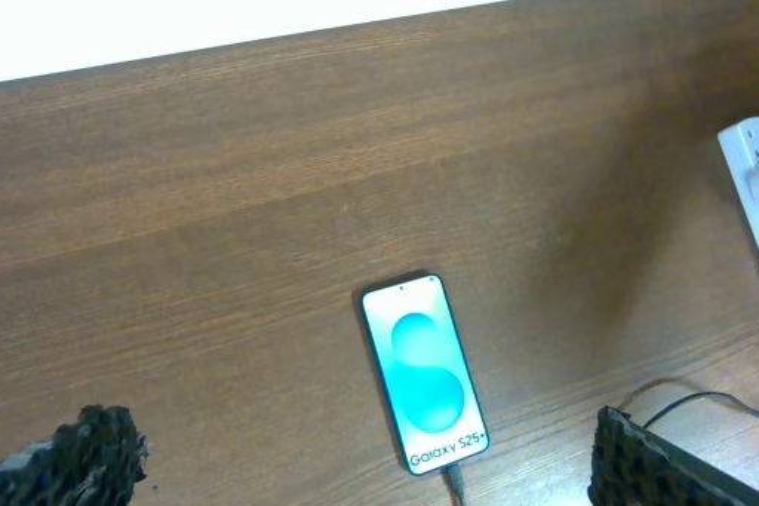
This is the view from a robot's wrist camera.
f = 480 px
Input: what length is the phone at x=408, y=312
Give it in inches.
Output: 6.1 inches
